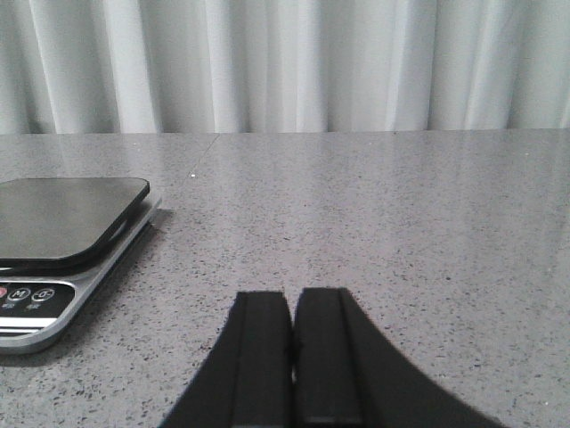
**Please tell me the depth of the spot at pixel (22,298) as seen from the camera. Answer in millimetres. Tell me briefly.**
Approximately 263 millimeters.

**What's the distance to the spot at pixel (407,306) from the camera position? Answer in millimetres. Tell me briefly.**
Looks like 280 millimeters.

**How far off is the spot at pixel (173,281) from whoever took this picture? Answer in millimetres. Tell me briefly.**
I'd estimate 313 millimeters.

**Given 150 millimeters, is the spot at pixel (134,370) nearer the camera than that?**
No

